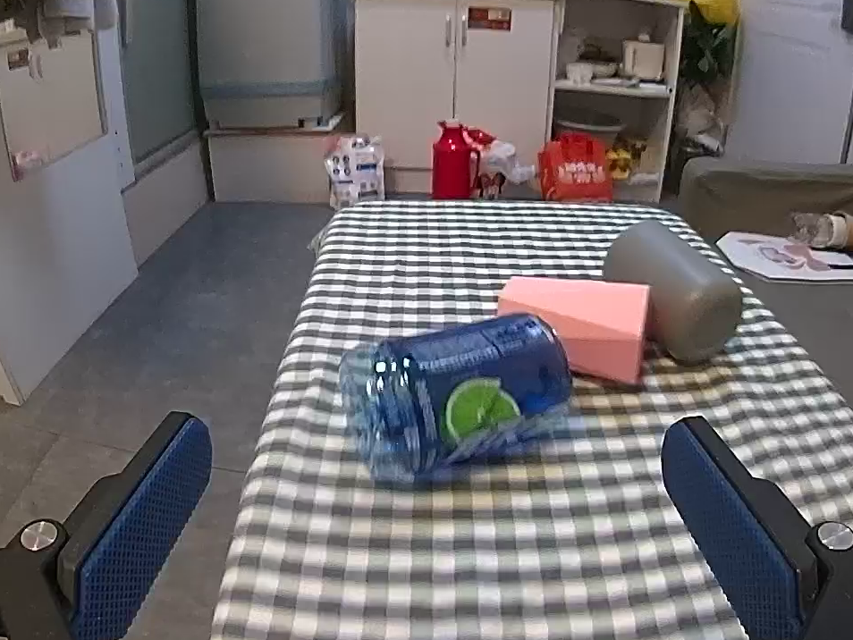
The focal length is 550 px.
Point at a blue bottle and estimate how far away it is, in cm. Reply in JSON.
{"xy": [433, 402], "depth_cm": 25.2}
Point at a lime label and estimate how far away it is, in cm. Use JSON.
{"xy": [477, 407], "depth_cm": 26.1}
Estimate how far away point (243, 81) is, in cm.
182.7
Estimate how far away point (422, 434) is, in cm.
24.8
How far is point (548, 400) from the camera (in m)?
0.274
